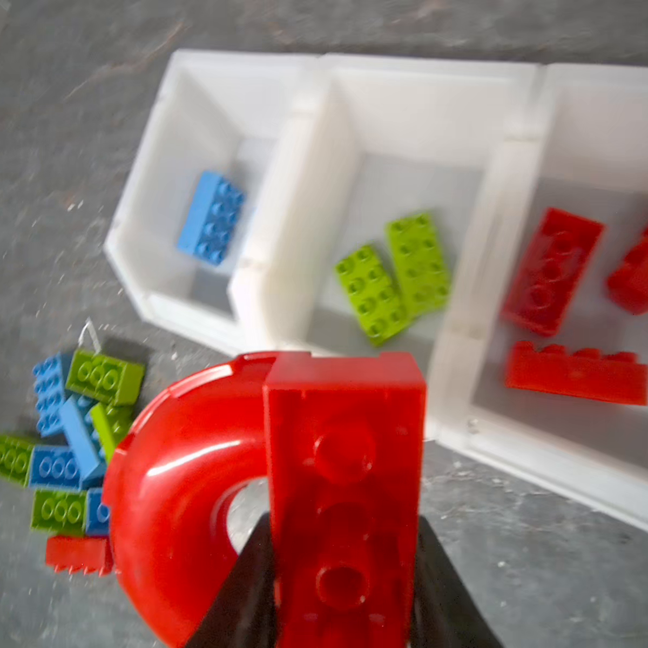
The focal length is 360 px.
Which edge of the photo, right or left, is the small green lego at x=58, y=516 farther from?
right
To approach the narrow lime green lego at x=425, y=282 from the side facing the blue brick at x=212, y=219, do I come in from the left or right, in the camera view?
left
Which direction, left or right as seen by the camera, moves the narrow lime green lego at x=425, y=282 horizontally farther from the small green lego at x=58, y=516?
right
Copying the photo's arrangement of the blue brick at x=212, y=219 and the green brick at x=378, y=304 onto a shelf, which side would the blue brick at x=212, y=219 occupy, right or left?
left
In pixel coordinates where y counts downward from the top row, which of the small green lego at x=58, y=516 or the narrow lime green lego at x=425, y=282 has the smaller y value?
the narrow lime green lego
